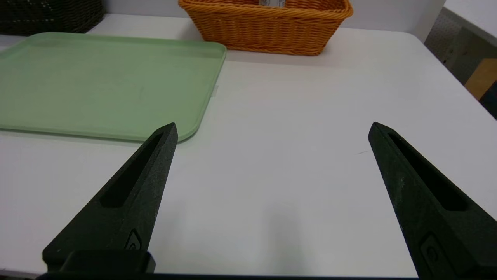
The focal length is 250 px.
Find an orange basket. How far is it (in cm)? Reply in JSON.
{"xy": [292, 29], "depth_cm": 42.9}
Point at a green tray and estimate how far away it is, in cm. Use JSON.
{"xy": [106, 86], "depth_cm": 38.0}
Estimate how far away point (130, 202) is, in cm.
7.4
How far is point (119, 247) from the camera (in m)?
0.065
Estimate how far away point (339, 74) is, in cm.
42.9
